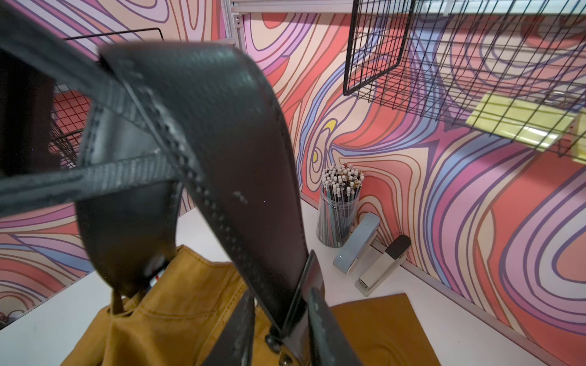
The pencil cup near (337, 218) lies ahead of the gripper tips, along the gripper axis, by 0.32 meters.
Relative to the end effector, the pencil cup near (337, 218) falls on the right.
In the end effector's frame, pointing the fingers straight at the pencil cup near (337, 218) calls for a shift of 0.12 meters right and 0.18 meters down.
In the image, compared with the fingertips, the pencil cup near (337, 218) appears higher.
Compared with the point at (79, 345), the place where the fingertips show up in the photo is higher.
